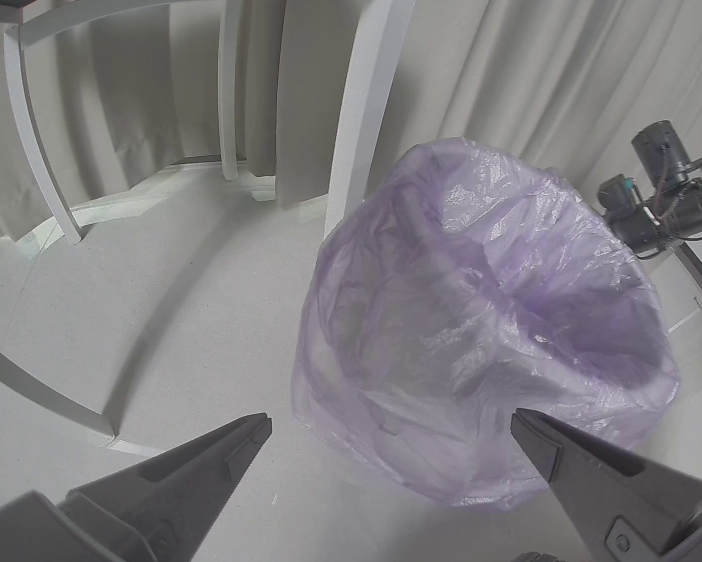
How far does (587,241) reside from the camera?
7.55 inches

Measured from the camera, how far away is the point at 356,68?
157 mm

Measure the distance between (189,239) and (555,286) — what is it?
0.524m

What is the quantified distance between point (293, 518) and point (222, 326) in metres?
0.236

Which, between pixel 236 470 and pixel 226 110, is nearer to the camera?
pixel 236 470

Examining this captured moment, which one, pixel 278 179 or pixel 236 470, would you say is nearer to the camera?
pixel 236 470

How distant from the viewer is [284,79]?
293 millimetres

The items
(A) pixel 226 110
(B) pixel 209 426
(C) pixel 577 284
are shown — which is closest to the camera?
(C) pixel 577 284

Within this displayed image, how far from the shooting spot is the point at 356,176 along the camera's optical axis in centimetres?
21.9

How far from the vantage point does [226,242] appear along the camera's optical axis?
41.4cm

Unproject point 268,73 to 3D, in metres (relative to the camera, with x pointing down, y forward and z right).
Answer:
(-0.331, 0.349, -0.141)

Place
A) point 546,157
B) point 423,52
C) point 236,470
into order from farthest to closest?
point 546,157 → point 423,52 → point 236,470

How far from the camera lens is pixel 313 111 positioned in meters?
0.353

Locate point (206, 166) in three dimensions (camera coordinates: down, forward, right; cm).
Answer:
(-25.8, 53.1, -33.1)

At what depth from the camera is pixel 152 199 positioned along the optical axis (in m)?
0.463

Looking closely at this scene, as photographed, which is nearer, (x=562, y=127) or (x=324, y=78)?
(x=324, y=78)

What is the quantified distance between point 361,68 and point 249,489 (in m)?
0.378

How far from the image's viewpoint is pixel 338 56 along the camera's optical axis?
0.989ft

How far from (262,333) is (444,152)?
28.7 centimetres

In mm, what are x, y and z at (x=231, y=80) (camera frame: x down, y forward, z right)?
(-343, 368, -215)

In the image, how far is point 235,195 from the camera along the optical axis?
1.632ft

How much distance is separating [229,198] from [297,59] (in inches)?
11.59

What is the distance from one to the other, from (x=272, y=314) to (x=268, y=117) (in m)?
0.335
